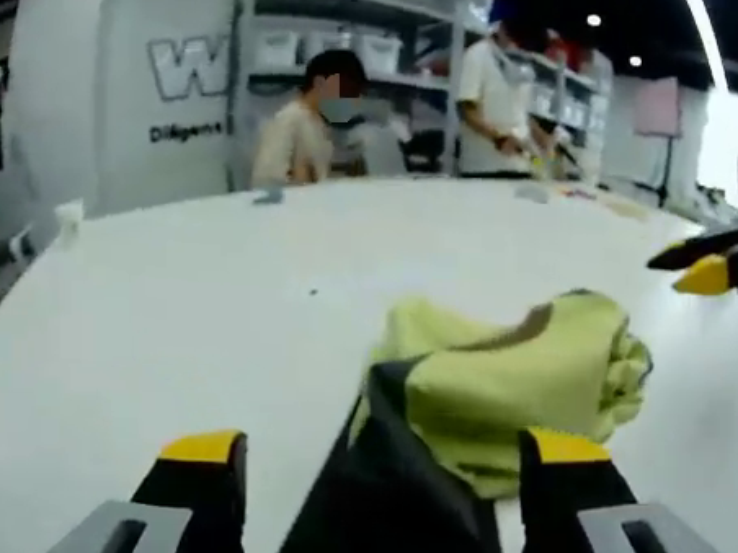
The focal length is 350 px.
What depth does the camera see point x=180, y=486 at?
66 millimeters
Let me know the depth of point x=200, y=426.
206 millimeters
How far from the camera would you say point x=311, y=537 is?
140 millimeters
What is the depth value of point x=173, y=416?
209 millimeters
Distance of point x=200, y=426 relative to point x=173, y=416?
24 millimeters
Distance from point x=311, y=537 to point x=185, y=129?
2583 millimeters
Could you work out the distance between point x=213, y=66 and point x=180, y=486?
2672 millimeters
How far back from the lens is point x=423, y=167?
2390 millimeters
